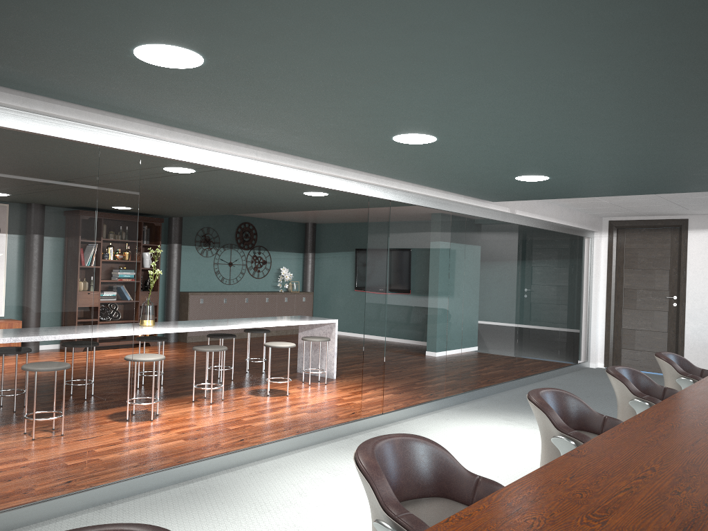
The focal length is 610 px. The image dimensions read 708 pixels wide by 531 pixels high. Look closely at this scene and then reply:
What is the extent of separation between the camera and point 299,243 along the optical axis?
41.2 ft

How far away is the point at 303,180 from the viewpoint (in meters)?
4.31

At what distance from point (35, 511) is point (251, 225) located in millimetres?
8829

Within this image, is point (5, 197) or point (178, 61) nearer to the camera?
point (178, 61)

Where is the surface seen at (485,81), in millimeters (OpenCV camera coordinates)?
(512, -717, 2396)

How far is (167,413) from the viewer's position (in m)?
5.25

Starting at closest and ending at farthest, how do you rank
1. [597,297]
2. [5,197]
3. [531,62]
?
1. [531,62]
2. [5,197]
3. [597,297]

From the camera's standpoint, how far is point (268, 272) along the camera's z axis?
469 inches

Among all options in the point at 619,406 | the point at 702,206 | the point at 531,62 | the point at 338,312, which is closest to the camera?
the point at 531,62

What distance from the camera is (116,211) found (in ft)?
10.7

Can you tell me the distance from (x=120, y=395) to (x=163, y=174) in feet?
7.92

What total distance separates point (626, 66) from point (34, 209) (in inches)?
104

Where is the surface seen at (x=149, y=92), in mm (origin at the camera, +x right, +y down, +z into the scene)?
(-908, -767, 2725)

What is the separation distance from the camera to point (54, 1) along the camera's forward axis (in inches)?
70.6

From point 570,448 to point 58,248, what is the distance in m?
2.54

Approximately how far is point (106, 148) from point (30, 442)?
4.95 feet

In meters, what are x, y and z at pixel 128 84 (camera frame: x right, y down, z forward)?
(-0.96, -0.77, 2.61)

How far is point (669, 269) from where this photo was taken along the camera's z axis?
8.44 meters

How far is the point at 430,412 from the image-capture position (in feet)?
18.5

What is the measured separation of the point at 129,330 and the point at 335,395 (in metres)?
3.25

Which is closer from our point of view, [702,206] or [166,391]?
[166,391]

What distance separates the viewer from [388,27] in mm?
1896

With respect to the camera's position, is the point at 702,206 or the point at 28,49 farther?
the point at 702,206
